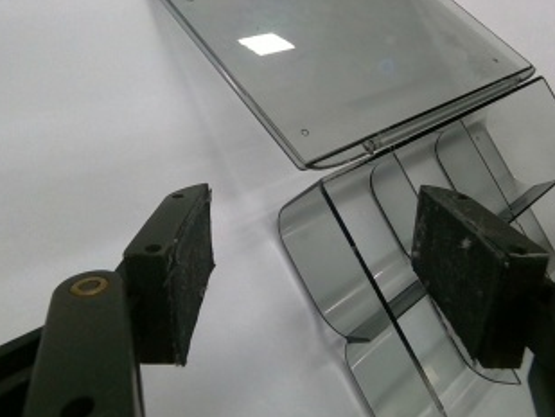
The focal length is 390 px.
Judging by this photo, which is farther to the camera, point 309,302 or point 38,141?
point 309,302

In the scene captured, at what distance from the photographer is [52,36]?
0.153 meters

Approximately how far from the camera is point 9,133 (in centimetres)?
13.6

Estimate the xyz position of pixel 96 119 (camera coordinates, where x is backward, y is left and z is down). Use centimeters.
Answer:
(-15.1, 7.1, -3.5)

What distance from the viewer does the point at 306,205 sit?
0.178 meters

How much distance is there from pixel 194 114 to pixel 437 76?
172mm

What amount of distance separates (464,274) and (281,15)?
0.179 m

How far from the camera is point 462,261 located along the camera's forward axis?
0.277 feet

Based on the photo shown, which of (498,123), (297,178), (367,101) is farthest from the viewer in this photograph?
(498,123)

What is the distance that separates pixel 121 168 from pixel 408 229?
14.2 cm

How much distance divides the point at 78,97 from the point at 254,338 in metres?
0.116

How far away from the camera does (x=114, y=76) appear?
15.9 cm

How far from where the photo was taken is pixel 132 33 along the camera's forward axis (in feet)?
0.552

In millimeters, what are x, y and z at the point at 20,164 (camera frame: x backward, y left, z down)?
(-135, 90, -15)

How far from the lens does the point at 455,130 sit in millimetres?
247

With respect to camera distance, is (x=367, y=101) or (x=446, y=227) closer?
(x=446, y=227)

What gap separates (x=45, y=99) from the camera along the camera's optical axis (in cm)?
14.5

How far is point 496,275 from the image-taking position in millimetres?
72

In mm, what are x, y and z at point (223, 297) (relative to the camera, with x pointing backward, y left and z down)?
(-153, 21, 35)

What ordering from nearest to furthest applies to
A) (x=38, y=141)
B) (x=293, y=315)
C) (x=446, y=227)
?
(x=446, y=227)
(x=38, y=141)
(x=293, y=315)

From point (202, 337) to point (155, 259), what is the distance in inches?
3.37

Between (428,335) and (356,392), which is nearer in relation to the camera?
(356,392)

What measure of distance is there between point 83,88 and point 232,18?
8.4 cm
